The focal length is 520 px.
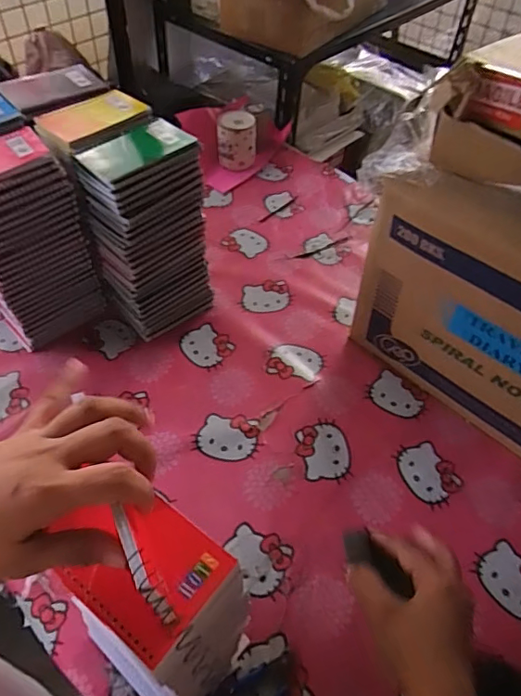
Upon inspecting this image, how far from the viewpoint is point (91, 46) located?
4.266 ft

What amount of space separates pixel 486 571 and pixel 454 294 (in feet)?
1.07

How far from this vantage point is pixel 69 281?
2.485 feet

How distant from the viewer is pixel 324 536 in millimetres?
624

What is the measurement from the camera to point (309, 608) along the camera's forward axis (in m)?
0.57

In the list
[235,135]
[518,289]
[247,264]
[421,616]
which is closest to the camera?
[421,616]

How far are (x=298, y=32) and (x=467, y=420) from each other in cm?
86.7

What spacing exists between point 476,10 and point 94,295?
1475mm

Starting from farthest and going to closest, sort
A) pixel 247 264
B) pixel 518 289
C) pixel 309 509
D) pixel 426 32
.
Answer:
pixel 426 32, pixel 247 264, pixel 309 509, pixel 518 289

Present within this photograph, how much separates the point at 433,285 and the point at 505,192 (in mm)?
132

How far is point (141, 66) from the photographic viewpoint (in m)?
1.37

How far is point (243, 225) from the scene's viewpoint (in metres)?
1.00

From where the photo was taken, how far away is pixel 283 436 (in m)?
0.71

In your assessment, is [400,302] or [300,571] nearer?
[300,571]

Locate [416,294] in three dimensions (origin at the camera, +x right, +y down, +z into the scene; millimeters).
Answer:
(198, -68, 654)

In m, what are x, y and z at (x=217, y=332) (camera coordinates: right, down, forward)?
(-0.069, -0.025, 0.830)

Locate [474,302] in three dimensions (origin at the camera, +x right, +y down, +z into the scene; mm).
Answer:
(248, -52, 597)

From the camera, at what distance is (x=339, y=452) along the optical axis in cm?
69.8

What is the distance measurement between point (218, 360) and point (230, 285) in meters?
0.16

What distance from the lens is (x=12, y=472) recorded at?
27.7 cm

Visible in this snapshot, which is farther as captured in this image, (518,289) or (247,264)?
(247,264)

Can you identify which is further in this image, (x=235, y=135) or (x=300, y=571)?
(x=235, y=135)

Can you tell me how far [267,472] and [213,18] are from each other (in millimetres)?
1064
